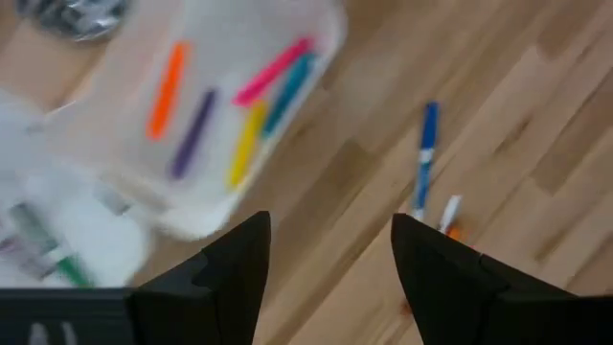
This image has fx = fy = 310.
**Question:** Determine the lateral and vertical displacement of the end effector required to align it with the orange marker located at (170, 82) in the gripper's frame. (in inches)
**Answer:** 5.3 in left; 1.5 in up.

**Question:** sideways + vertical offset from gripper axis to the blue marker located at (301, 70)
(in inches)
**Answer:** 0.7 in left; 1.9 in up.

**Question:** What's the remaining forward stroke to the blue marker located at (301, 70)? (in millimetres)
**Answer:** 207 mm.

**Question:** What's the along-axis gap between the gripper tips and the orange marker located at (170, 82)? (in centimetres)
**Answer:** 19.1 cm.

